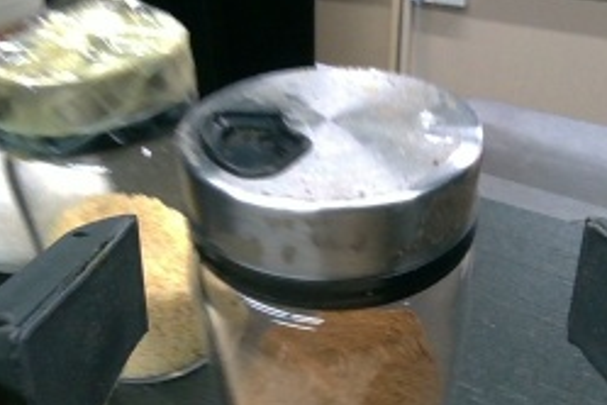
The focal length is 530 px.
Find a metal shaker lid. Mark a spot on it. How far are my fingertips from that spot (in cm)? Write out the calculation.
Where the fingertips would meet: pixel (350, 236), depth: about 11.2 cm
Metal shaker lid: pixel (332, 152), depth: about 8.7 cm
Ahead = object depth - fingertip depth = 8.7 - 11.2 = -2.5 cm
Right of the fingertips: about -0.5 cm
Down from the fingertips: about -1.5 cm
Distance = sqrt(ahead^2 + right^2 + down^2) = sqrt((-2.5)^2 + (-0.5)^2 + (-1.5)^2) = 3.0 cm
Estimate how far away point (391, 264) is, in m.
0.081
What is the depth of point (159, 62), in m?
0.133
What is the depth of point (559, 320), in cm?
19.4
